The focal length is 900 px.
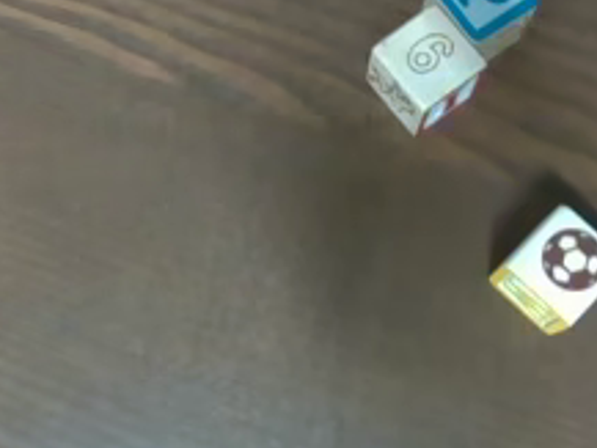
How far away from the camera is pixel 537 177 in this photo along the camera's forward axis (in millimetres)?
345

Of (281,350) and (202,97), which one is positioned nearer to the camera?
(281,350)

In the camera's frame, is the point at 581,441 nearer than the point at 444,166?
Yes

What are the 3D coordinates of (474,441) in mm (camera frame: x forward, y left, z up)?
(321, -63, -78)

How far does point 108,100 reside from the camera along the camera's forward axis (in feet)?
1.157

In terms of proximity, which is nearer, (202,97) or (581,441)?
(581,441)

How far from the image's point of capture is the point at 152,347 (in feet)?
1.079

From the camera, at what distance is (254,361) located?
328 mm

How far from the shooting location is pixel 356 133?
1.146ft

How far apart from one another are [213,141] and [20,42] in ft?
0.294

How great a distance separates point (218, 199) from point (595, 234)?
13.7 centimetres

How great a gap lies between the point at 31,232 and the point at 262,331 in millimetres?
97

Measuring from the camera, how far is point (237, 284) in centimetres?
33.5

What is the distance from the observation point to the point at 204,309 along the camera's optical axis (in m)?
0.332

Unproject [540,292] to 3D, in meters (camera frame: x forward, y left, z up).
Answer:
(0.304, -0.081, -0.023)

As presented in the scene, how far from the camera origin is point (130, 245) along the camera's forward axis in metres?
0.338

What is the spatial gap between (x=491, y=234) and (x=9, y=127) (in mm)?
191

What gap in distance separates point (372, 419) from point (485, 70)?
5.62 inches

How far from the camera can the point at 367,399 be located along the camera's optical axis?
1.065 ft

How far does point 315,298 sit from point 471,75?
9.8cm

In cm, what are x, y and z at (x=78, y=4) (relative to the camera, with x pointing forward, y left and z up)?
(36.3, 9.0, 8.9)
